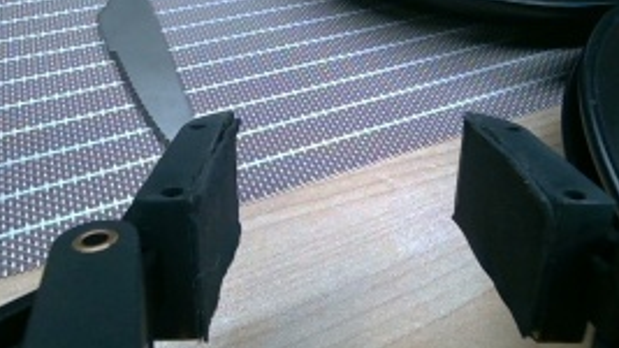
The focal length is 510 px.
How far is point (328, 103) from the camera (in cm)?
17.4
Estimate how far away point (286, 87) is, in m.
0.178
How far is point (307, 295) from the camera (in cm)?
12.5
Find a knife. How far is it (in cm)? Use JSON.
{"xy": [135, 29], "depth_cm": 19.4}
